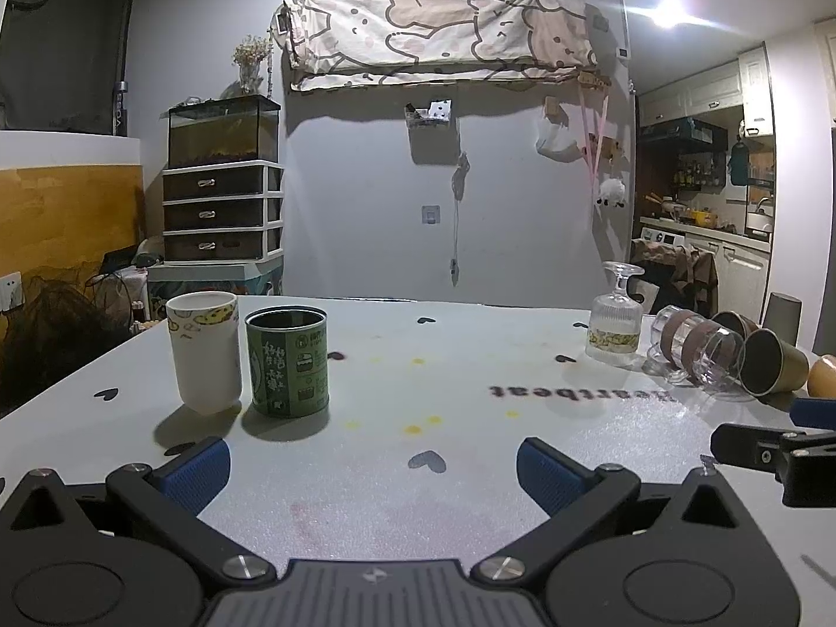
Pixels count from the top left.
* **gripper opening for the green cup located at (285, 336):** 67 mm
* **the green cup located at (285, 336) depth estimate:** 348 mm
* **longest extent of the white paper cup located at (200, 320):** 109 mm
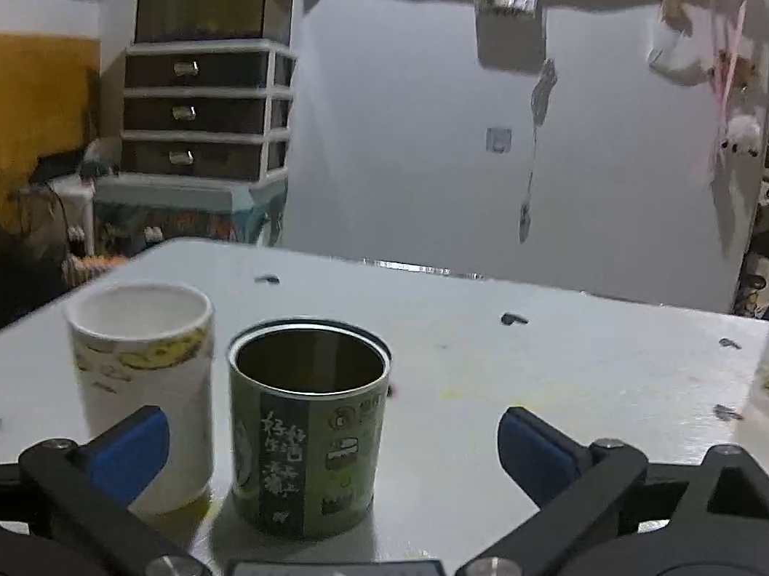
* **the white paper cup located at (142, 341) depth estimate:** 198 mm
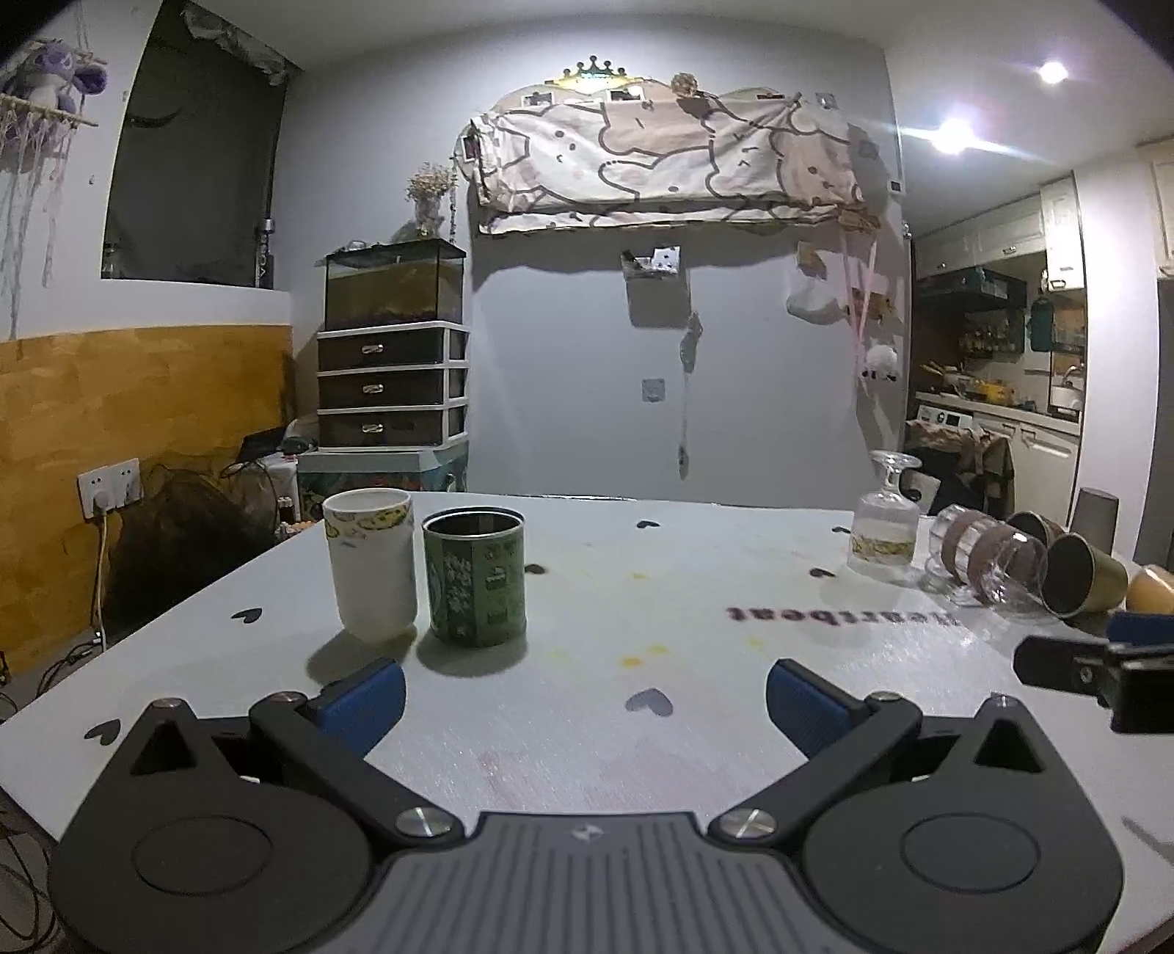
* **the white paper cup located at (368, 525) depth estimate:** 334 mm
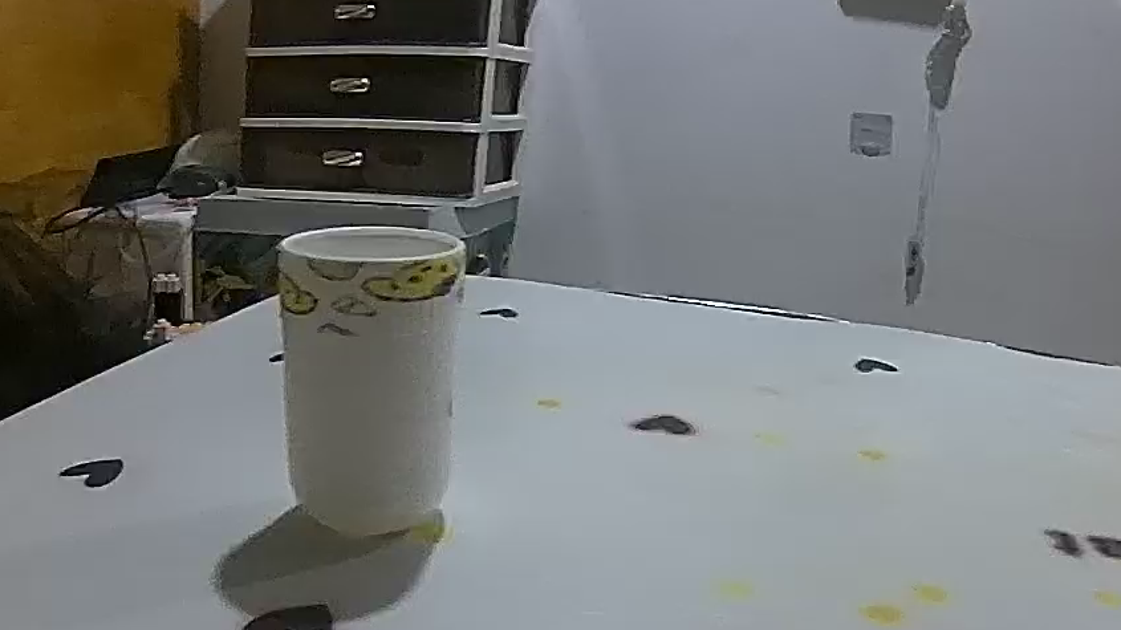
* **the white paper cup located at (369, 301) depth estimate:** 298 mm
